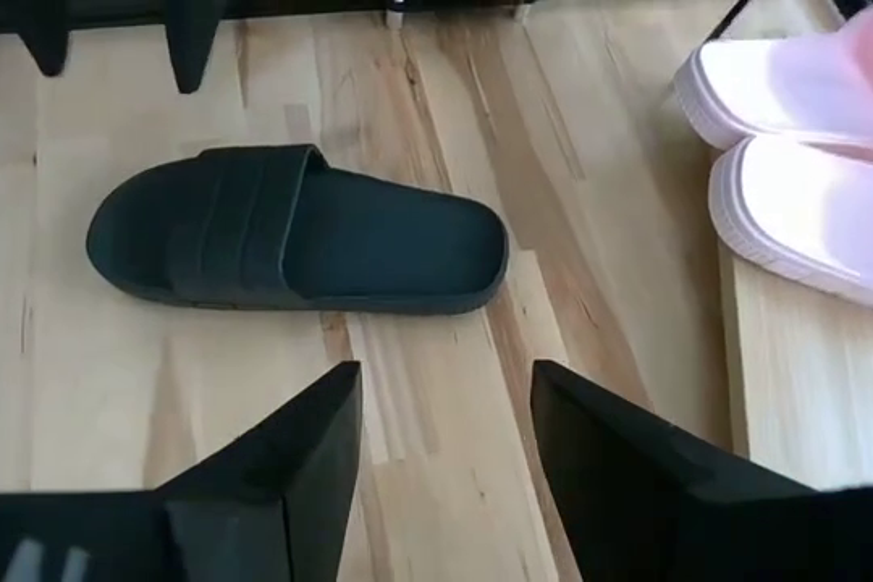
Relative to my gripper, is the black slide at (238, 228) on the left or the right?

The black slide at (238, 228) is positioned to the gripper's left.

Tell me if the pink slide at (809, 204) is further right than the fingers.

yes

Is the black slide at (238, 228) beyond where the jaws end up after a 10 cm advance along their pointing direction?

yes

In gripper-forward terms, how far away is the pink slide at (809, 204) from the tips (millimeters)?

The fingertips would draw level with the pink slide at (809, 204) after a forward move of 204 mm.

